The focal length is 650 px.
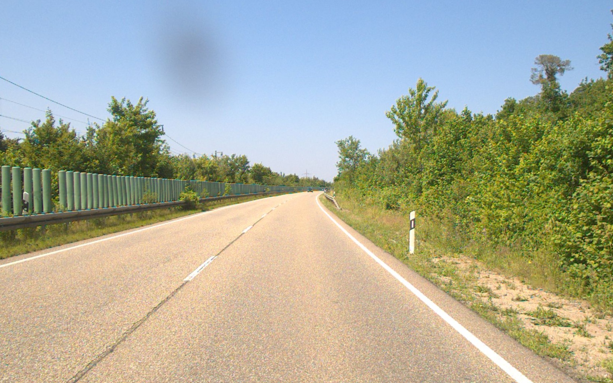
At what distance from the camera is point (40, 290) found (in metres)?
9.40

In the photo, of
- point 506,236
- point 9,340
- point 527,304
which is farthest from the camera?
point 506,236

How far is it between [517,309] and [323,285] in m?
3.02

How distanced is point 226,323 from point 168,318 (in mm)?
726

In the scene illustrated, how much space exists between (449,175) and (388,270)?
13.5 meters

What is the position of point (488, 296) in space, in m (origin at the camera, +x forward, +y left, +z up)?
(10.16, -2.86, -1.57)

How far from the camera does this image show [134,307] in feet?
26.7

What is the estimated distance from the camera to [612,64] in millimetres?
35311

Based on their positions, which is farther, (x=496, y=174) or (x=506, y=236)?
(x=496, y=174)

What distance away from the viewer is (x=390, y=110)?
31000 mm

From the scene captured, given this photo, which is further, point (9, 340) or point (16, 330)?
point (16, 330)

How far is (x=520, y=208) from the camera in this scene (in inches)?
641

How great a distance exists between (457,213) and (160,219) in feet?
45.1

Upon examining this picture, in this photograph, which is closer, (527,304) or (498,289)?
(527,304)

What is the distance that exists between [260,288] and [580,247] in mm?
6410

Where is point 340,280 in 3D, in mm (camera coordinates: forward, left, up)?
(11081, -577, -1450)

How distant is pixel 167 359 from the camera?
583 centimetres

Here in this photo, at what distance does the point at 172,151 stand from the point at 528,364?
45.9 metres

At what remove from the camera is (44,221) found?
17.7 metres

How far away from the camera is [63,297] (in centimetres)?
883

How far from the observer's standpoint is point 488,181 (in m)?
20.4

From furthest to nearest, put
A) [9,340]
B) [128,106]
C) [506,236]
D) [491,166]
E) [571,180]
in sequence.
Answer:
[128,106] > [491,166] > [506,236] > [571,180] > [9,340]

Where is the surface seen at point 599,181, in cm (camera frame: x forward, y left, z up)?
(1249, -568, 19)
